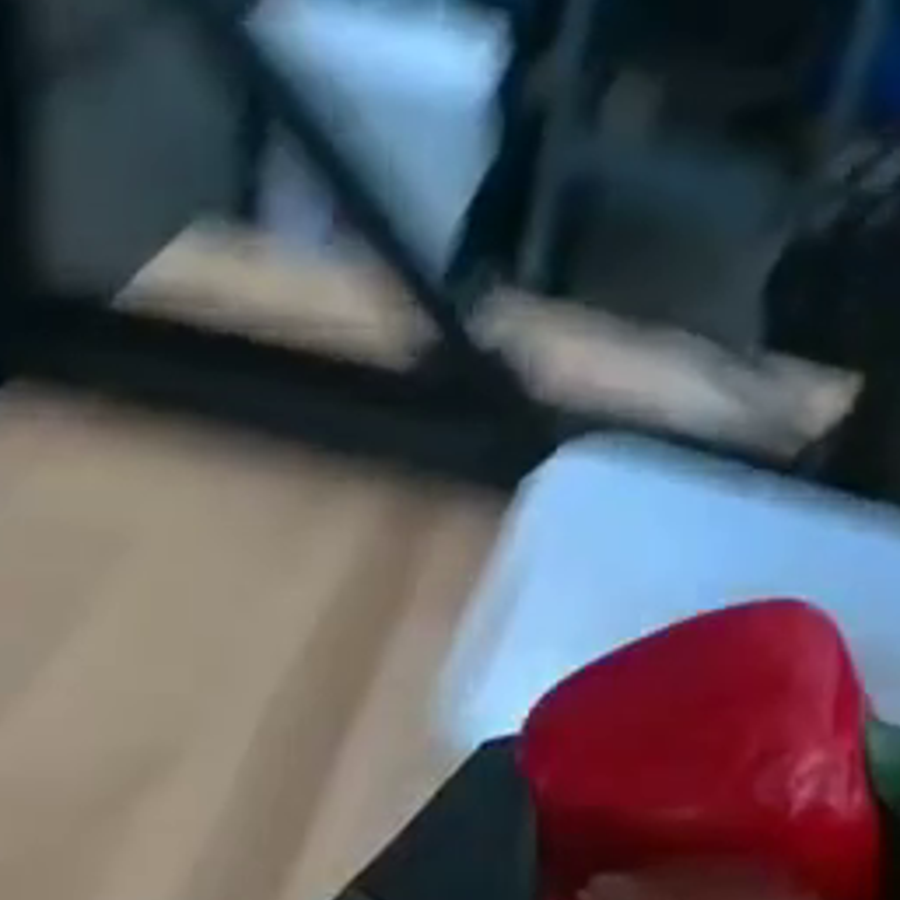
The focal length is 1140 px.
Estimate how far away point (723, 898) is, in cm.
9.0
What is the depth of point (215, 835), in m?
0.299
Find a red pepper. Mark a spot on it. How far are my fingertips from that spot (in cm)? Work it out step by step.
Where the fingertips would meet: at (700, 799), depth ≈ 10.9 cm
Red pepper: at (712, 758), depth ≈ 9.0 cm
Forward = object depth - fingertip depth = 9.0 - 10.9 = -1.9 cm
Right of the fingertips ≈ -0.1 cm
Down from the fingertips ≈ -0.6 cm
Distance = √(forward² + right² + down²) = √((-1.9)² + (-0.1)² + (-0.6)²) = 2.0 cm
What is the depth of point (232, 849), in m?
0.296
